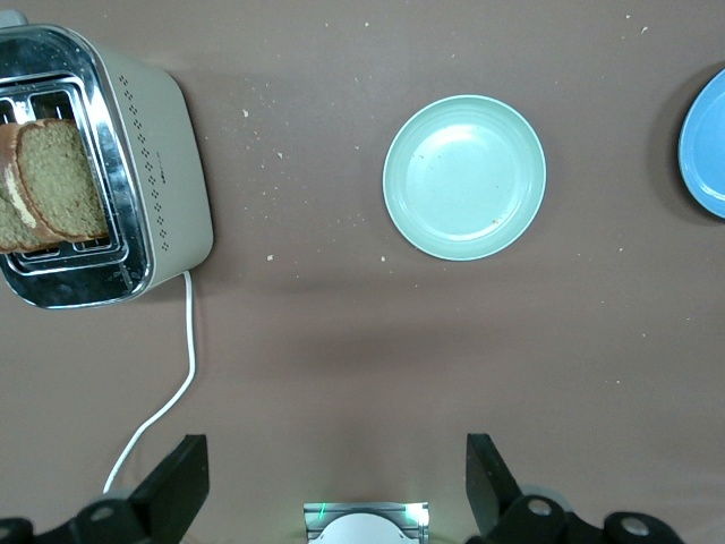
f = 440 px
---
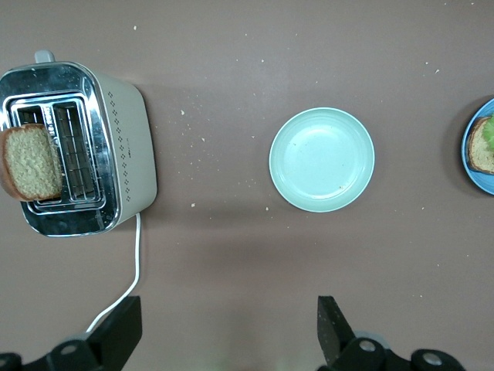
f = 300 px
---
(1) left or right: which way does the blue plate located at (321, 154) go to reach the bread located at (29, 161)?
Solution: Left.
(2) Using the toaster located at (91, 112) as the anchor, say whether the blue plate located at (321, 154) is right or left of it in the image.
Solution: Right.
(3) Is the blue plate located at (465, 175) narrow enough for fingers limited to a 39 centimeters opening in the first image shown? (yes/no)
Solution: Yes.
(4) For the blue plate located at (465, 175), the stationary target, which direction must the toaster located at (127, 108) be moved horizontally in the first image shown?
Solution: Right.
